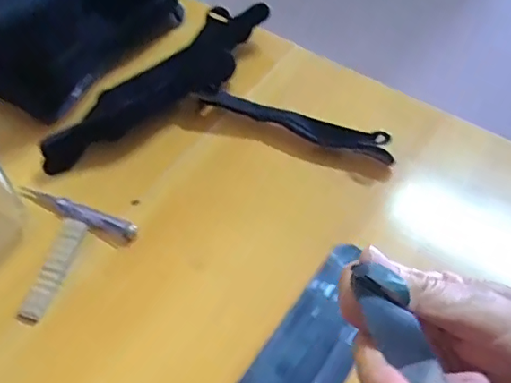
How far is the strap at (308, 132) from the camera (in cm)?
47.7
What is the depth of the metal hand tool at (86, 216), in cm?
44.7
